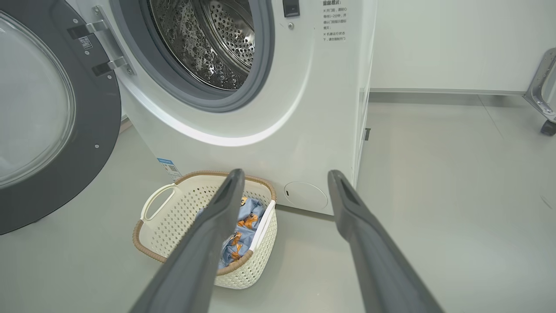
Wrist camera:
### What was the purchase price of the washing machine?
The price of the washing machine cannot be determined from the photo.

### Distance of the surface at (438, 88) from the lens?
0.797m.

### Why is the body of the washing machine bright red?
It is white, not red.

### So how far away from us is the washing machine door @ (93, 144) in this picture?
0.423m.

### dist the washing machine door @ (93, 144) to the surface at (438, 88)?
1.081m.

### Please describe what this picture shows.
A white front-loading washing machine stands with its door open, a basket containing blue patterned fabric sits on the floor in front of it, and two dark gripper fingers extend into view from below.

